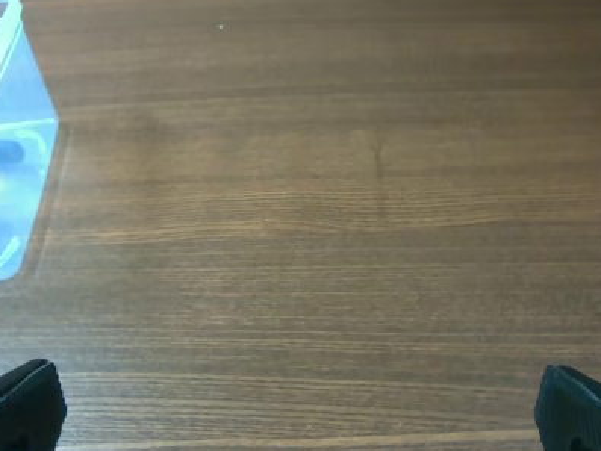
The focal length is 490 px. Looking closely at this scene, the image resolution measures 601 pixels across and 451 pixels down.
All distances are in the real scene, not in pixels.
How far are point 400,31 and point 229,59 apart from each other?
0.164m

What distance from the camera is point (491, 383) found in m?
0.231

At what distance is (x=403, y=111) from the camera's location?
1.227 feet

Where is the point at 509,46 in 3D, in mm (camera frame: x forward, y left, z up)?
(432, -187, 160)

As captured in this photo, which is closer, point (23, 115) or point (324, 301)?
point (324, 301)

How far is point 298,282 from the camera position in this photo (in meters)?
0.274

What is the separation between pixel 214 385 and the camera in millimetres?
237

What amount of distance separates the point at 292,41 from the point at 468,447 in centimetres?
37.0

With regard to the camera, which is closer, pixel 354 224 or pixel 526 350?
pixel 526 350

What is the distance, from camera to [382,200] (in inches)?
12.28

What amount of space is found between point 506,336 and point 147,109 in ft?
1.010

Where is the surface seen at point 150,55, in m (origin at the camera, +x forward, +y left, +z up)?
(0.452, 0.140, 0.159)

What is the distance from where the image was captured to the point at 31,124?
0.342m

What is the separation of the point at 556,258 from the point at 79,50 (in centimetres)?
44.6

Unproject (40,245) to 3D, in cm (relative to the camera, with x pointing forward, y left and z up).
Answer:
(30.1, 16.0, -1.2)

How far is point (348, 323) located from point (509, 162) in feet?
0.545

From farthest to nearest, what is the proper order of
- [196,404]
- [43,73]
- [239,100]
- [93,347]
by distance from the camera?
[43,73] → [239,100] → [93,347] → [196,404]

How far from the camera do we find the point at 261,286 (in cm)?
27.3

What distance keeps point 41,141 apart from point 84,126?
3.5cm

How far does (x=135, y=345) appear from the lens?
25.3cm

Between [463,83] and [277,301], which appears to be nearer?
[277,301]

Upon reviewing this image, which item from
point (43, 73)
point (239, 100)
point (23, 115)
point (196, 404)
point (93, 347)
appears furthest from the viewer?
point (43, 73)

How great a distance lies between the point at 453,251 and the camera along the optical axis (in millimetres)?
282
